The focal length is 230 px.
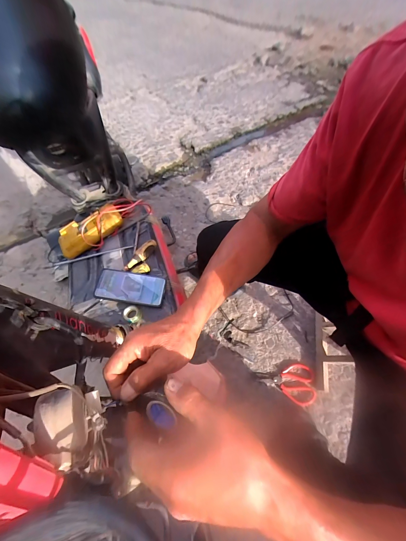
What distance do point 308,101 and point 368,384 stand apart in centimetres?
197.9

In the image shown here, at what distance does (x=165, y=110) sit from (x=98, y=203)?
162.4 centimetres

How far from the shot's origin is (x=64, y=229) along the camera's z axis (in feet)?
2.205

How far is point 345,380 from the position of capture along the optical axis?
0.743m

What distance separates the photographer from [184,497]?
180 mm

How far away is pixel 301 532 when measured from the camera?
18.1 centimetres

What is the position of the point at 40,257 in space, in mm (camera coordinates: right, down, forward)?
(-866, -68, 1249)

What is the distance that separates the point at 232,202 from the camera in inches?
49.03

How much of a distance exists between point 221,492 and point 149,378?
12.0 centimetres

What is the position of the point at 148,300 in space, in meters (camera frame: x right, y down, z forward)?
(-0.129, 0.071, 0.558)

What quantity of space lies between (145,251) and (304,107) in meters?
1.762

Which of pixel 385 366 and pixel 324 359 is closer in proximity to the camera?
pixel 385 366

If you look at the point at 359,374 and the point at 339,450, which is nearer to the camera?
the point at 359,374

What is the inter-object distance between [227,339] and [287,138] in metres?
1.278

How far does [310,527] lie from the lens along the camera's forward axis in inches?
7.15

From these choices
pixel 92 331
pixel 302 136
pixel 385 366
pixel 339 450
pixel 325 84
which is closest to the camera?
pixel 92 331

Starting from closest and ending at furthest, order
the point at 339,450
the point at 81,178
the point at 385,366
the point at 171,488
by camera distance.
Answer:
the point at 171,488
the point at 385,366
the point at 339,450
the point at 81,178

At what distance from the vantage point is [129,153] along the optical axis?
171.3 cm

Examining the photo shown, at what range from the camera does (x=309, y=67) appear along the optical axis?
1882 mm

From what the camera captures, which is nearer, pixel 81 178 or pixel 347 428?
pixel 347 428

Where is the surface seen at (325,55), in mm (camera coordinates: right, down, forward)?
(1012, -1777, 1930)

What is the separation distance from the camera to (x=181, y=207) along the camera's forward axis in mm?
1267

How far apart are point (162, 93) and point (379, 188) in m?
2.477
